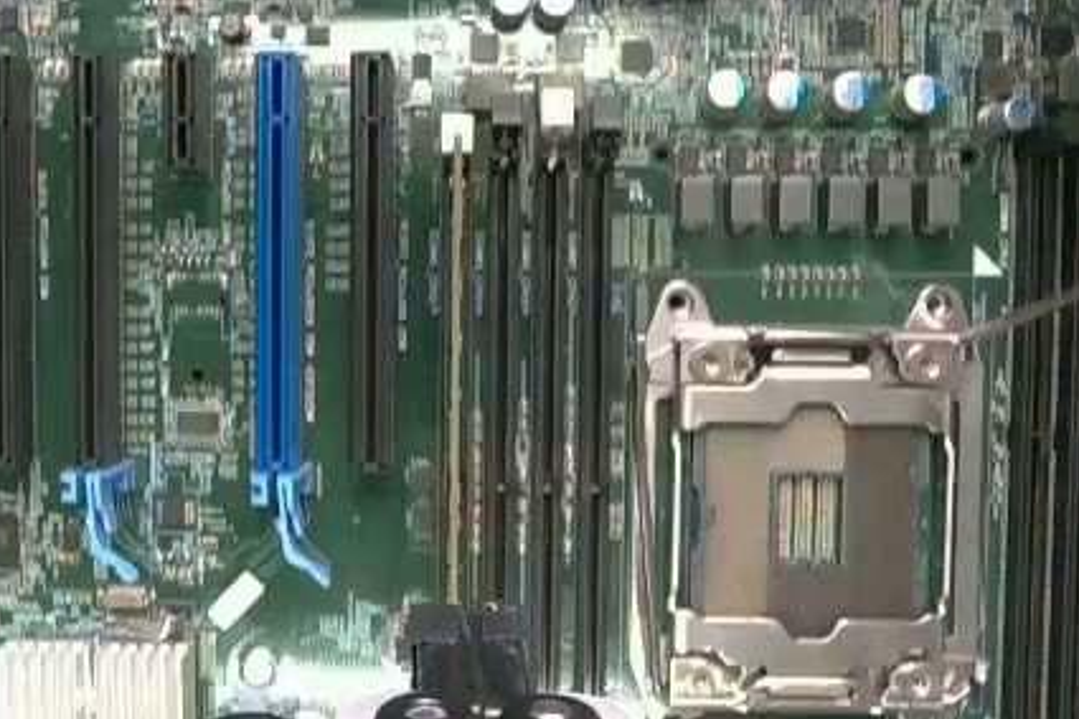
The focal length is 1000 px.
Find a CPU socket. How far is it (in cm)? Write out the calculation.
Pixel: (813, 458)
Opposite edges: (807, 711), (811, 330)
Span in the image = √((811 - 807)² + (711 - 330)²) = 381 px
Real span ≈ 8.3 cm
Depth = focal length · real span / span in the image = 1000 · 8.3 / 381 = 21.8 cm
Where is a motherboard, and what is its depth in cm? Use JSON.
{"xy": [448, 237], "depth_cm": 22.0}
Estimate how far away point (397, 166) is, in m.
0.221
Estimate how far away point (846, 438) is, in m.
0.216
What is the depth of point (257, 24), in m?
0.222
